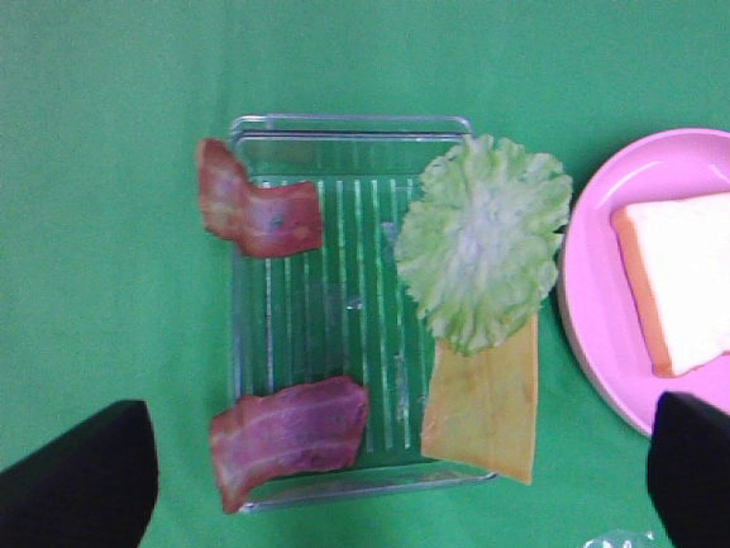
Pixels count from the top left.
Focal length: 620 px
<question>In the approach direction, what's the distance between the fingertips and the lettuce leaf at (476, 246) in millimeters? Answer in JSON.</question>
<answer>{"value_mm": 217}</answer>
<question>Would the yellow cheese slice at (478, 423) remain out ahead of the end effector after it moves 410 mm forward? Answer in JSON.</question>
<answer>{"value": false}</answer>
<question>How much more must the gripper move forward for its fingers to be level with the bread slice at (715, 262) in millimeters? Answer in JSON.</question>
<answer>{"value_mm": 263}</answer>
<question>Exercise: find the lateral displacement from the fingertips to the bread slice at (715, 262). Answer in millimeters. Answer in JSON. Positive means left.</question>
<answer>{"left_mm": -198}</answer>
